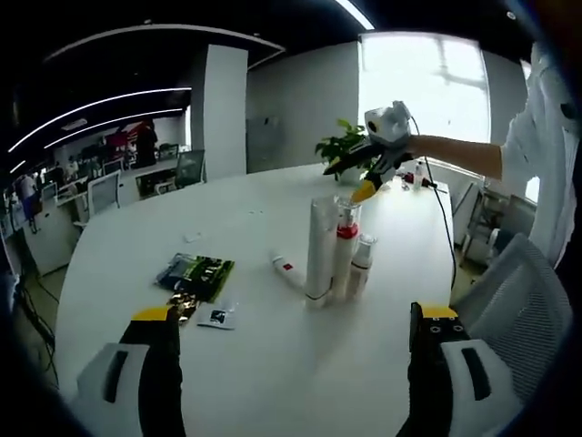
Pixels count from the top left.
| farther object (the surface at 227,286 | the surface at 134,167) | surface at 134,167 |
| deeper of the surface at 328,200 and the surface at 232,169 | surface at 232,169 |
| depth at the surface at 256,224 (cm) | 55.6 |
